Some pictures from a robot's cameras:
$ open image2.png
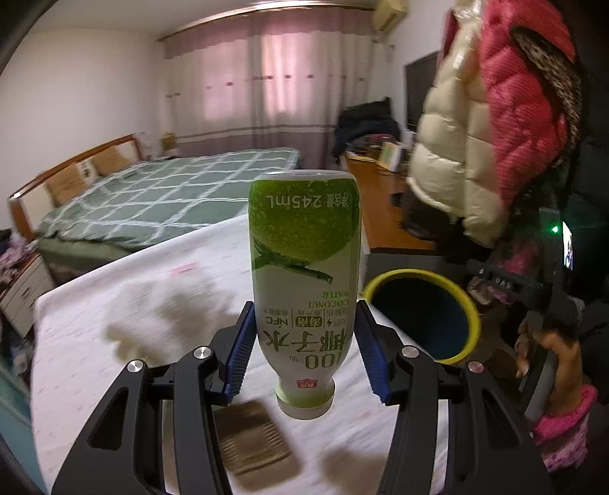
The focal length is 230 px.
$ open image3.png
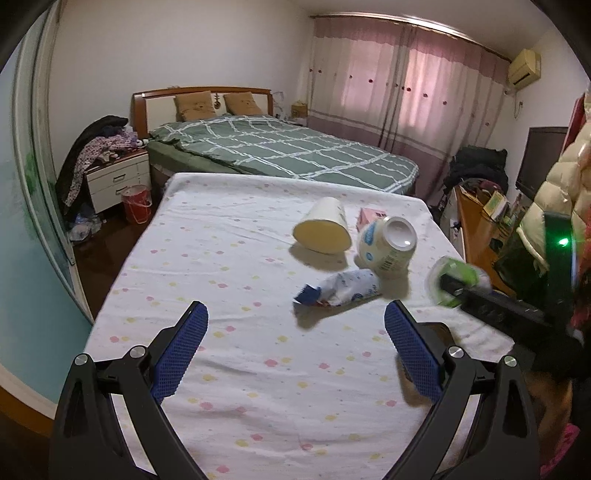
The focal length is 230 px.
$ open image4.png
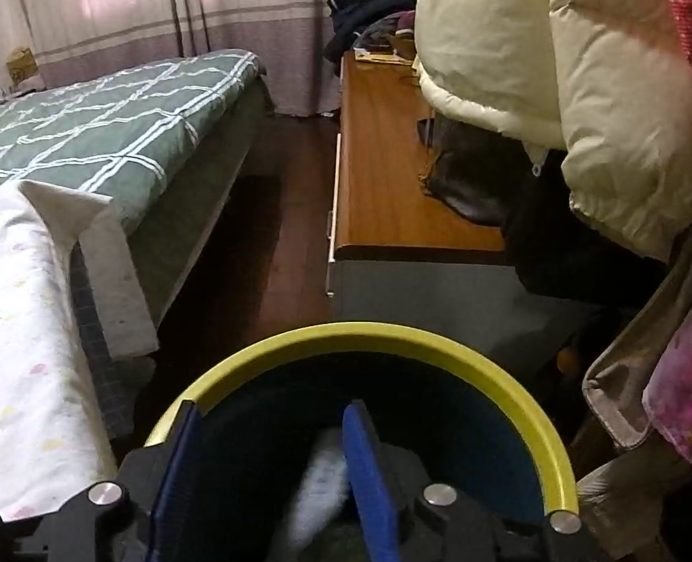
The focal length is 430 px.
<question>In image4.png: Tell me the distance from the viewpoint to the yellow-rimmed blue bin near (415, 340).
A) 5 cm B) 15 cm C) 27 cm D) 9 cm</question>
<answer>C</answer>
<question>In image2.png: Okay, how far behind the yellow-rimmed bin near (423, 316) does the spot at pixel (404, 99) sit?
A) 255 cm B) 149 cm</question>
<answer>B</answer>
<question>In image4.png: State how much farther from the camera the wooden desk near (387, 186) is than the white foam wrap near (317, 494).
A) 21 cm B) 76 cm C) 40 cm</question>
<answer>C</answer>
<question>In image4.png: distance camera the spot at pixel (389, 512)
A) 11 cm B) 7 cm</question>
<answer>B</answer>
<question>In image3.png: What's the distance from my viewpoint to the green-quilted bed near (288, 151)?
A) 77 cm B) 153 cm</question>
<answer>B</answer>
